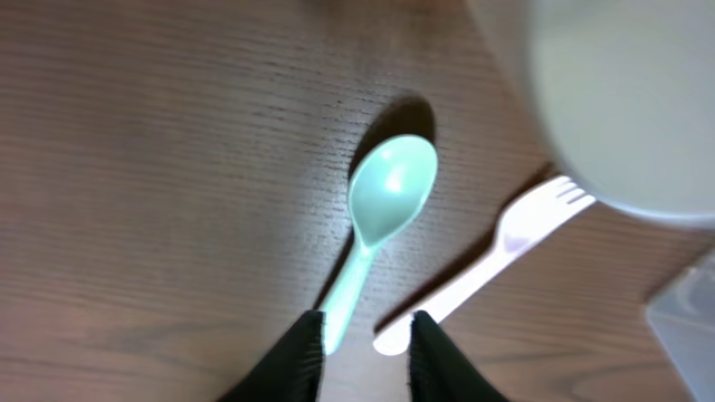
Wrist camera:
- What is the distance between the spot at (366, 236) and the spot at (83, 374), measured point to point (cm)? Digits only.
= 24.8
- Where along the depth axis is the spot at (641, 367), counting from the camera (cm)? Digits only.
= 24.6
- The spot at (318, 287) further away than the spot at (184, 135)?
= Yes
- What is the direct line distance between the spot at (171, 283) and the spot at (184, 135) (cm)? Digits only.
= 9.5
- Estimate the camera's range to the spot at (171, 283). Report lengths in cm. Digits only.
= 19.9
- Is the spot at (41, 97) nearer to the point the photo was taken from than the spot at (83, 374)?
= Yes
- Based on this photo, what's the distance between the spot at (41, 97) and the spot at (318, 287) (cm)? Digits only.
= 14.6
